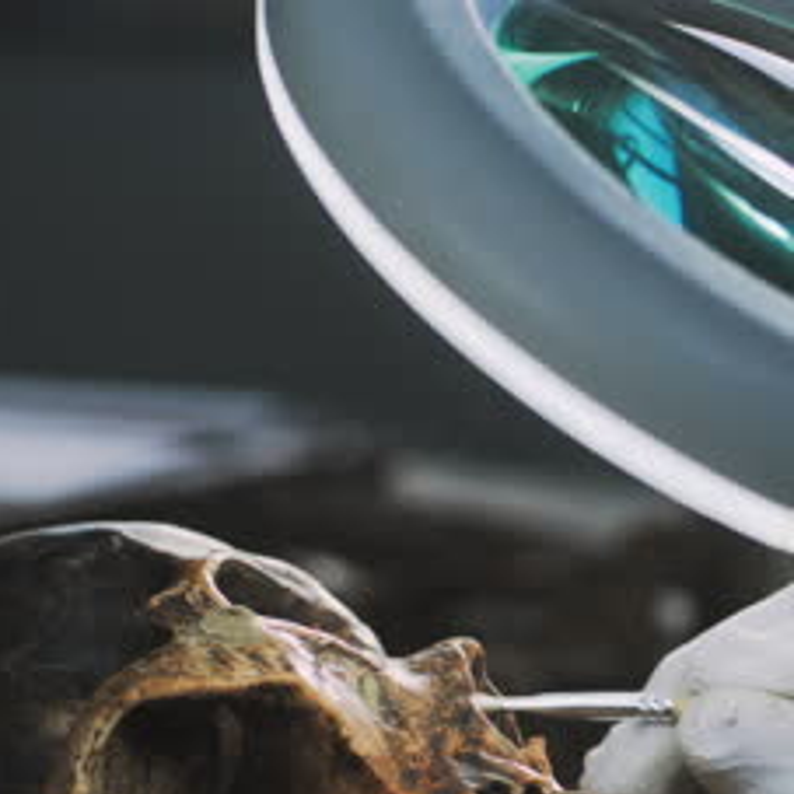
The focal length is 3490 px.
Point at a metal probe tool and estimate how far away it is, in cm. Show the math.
Pixel: (585, 704)
Endpoints: (477, 701), (676, 711)
Span in pixels = √((676 − 477)² + (711 − 701)²) = 199 px
Real span ≈ 3.5 cm
Distance from the camera = focal length × real span ÷ span in pixels = 3490 × 3.5 ÷ 199 = 61.4 cm
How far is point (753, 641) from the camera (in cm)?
61.2
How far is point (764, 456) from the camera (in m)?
0.505
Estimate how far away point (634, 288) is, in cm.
50.5
